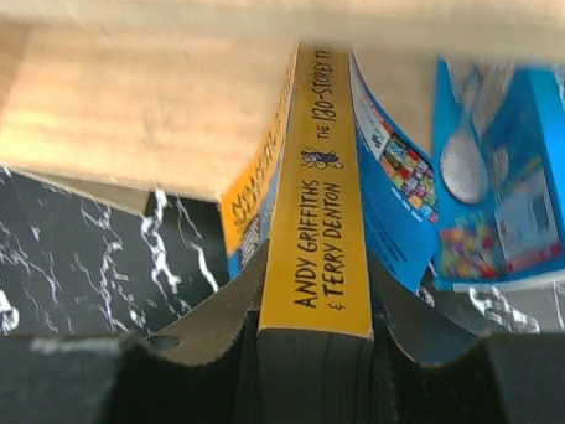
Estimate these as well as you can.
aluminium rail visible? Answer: no
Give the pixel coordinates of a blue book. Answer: x=539, y=189
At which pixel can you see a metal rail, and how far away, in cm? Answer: There isn't a metal rail in this view.
